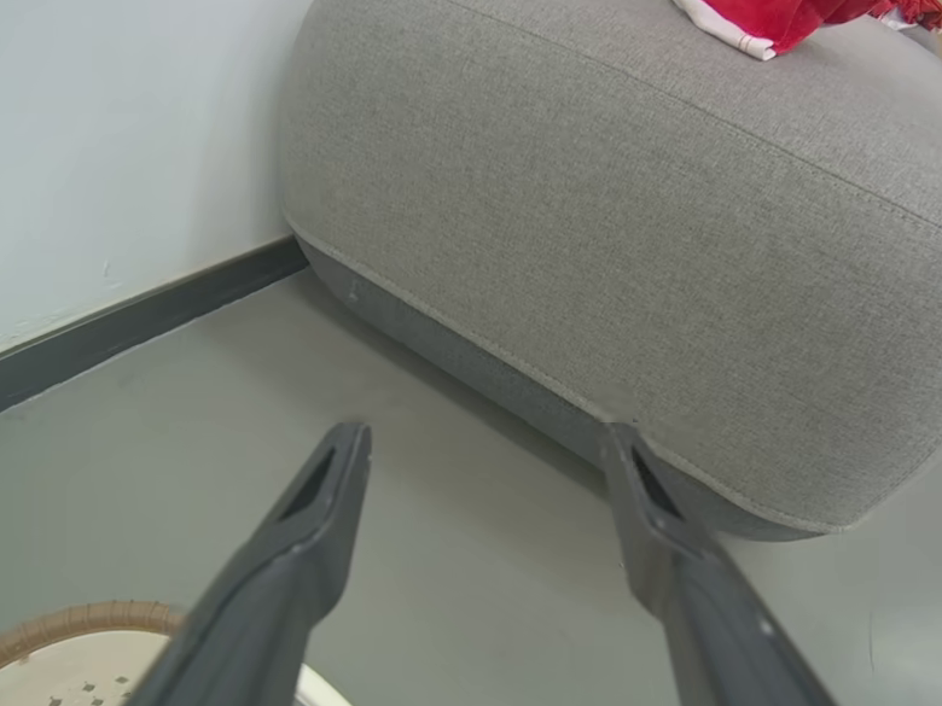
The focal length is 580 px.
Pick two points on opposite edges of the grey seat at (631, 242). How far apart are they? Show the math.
True size ~ 29.0 cm
Endpoints: (535, 425), (732, 51)
Size in pixels = sqrt((732 - 535)**2 + (425 - 51)**2) = 423 px
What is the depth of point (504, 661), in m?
0.41
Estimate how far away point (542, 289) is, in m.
0.41
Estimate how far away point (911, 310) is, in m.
0.32
